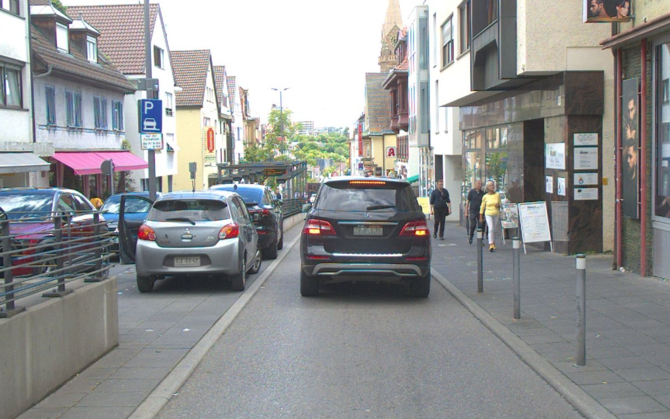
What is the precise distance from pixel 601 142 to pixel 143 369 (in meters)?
12.1

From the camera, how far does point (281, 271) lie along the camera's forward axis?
15.1 metres

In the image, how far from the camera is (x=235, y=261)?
11.5 meters

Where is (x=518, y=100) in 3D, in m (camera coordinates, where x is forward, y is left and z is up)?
(20.03, -4.80, 2.72)

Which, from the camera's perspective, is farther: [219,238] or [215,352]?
[219,238]

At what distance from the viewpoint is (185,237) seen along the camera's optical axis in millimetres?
11431

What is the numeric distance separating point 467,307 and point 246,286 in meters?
3.39

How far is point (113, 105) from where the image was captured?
137ft

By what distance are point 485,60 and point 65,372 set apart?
52.0ft

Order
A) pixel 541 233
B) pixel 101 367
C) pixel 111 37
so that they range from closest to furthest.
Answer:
pixel 101 367 < pixel 541 233 < pixel 111 37

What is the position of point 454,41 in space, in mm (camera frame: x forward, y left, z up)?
(25861, -4011, 5393)

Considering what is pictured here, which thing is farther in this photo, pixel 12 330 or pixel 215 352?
pixel 215 352

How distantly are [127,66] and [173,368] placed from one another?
42830 millimetres

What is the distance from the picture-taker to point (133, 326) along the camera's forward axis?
8827 millimetres

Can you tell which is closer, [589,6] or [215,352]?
[215,352]

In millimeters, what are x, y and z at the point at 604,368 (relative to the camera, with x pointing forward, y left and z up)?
(6581, -2299, -1295)

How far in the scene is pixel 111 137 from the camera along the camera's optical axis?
41306 mm

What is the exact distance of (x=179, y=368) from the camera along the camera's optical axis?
22.3ft

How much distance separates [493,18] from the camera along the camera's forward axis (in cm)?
1997

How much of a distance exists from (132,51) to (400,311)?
4158 cm

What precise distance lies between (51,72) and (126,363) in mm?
27164

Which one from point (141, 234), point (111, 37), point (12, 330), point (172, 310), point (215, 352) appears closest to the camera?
point (12, 330)

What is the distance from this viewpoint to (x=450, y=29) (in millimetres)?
26732
